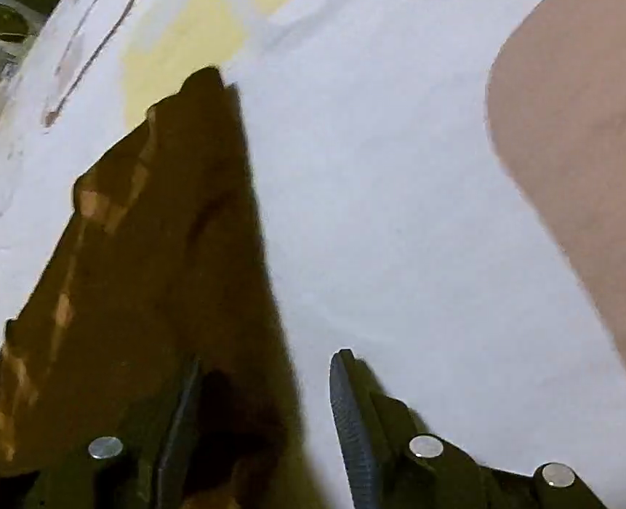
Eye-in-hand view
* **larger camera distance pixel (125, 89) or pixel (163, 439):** Pixel (125, 89)
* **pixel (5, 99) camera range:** 129 cm
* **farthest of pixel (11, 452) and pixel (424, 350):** Pixel (11, 452)
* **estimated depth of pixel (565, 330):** 9 cm
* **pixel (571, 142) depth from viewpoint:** 9 cm
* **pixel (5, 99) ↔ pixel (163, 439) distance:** 174 cm
